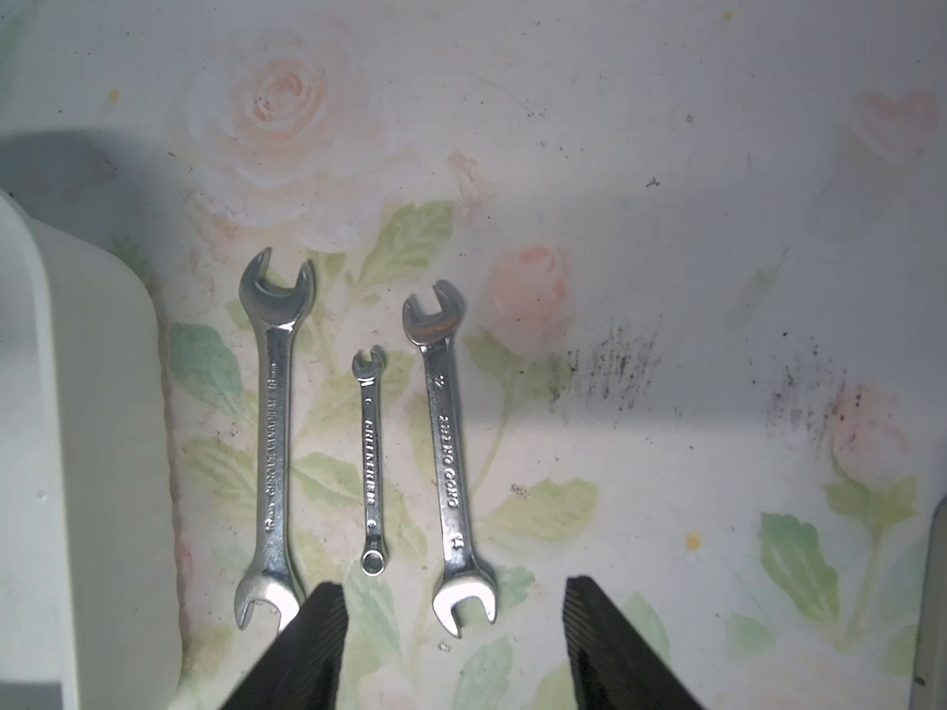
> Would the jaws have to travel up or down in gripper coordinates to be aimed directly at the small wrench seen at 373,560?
down
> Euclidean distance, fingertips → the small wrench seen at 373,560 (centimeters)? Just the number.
10.9
